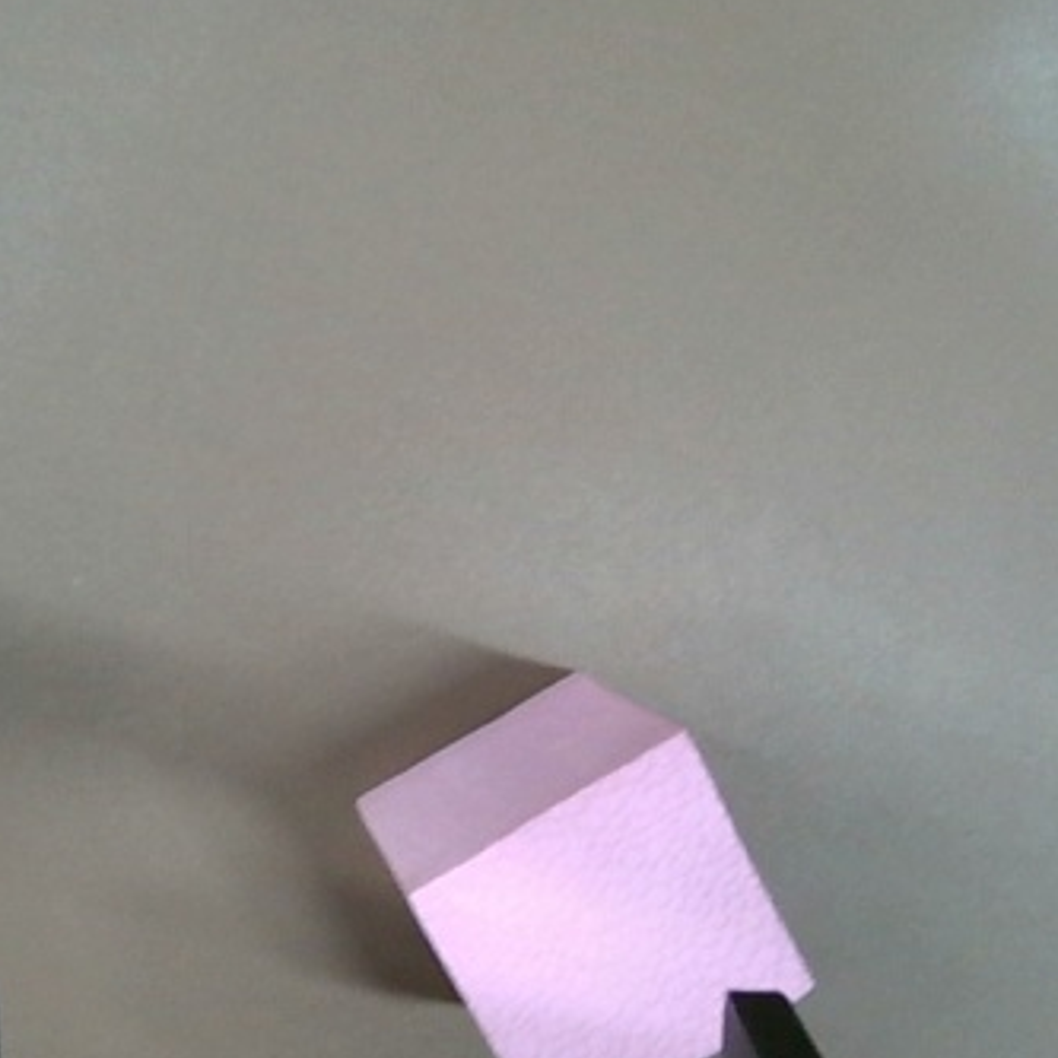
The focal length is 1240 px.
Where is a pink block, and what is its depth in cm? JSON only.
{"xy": [583, 907], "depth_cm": 22.6}
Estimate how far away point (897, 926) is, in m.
0.309
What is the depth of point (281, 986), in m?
0.280
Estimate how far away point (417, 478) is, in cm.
27.4
